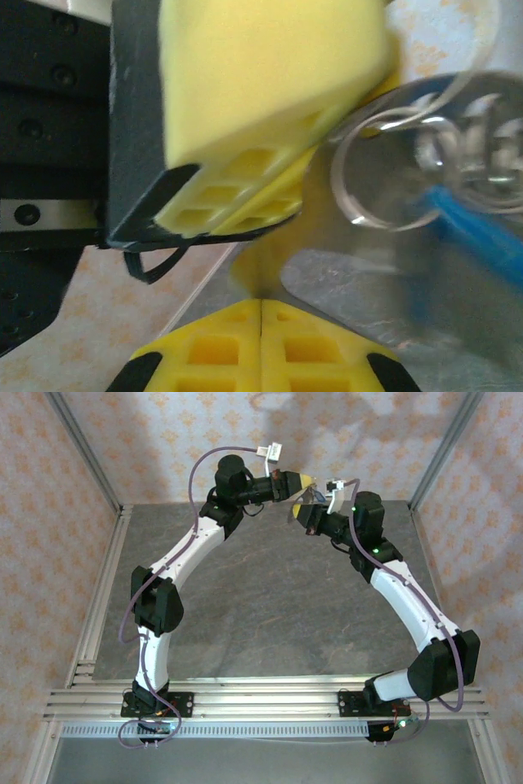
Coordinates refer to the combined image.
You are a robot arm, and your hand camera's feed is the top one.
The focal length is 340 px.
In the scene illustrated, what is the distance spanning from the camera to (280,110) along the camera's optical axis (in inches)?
1.99

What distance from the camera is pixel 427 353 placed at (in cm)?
39.5

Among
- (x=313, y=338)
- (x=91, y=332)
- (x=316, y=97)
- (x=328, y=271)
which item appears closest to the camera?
(x=316, y=97)

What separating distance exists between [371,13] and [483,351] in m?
0.435

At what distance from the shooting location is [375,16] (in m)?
0.049

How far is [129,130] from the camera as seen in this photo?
0.070 metres

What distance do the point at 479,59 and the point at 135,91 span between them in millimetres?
448

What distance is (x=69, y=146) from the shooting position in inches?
3.67

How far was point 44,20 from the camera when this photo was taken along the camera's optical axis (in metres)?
0.088

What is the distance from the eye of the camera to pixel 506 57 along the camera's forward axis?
0.365 metres

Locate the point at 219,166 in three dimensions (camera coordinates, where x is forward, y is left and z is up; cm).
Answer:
(5.9, 0.8, 0.5)

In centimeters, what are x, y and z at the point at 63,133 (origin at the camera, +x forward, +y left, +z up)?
(9.3, 5.5, 1.7)

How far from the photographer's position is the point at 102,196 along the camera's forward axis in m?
0.102

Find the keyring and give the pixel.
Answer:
(382,178)

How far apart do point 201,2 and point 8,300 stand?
0.186m

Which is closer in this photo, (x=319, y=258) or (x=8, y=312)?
(x=8, y=312)

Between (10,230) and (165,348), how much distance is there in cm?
5.8

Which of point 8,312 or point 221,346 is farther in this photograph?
point 8,312
